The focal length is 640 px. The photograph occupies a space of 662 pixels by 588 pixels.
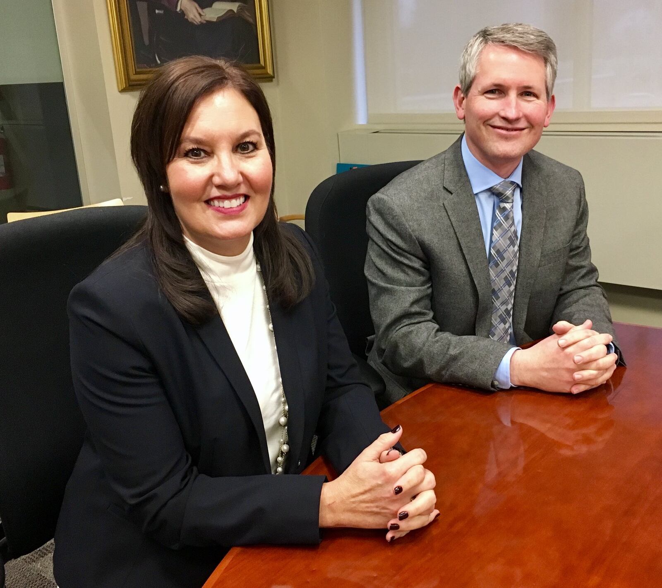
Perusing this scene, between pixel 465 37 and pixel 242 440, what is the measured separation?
265 cm

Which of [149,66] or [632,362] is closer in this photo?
[632,362]

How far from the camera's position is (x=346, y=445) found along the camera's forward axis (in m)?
1.15

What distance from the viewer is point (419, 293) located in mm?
1571

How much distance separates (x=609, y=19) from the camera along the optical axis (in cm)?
261

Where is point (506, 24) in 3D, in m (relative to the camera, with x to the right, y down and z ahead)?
(0.44, -0.68, 1.61)

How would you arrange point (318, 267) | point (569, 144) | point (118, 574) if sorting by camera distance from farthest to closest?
point (569, 144), point (318, 267), point (118, 574)

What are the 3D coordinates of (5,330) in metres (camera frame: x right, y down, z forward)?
(-0.57, 0.06, 1.13)

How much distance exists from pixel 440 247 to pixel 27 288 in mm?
918

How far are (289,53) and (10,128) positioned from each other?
1.56 m

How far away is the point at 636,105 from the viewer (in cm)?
263

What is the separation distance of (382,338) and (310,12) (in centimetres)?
253

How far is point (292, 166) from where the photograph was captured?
393 centimetres

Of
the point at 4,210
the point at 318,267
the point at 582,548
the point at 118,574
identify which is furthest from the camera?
the point at 4,210

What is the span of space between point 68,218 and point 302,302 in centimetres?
47

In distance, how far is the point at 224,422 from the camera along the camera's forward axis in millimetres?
1086

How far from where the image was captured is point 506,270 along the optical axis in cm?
162

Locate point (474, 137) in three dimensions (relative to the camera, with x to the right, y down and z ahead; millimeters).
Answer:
(367, -401, 1639)

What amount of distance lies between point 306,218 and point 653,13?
68.8 inches

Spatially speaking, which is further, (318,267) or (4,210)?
(4,210)

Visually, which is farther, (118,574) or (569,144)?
(569,144)

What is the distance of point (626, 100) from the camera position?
8.74ft

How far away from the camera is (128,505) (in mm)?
1004
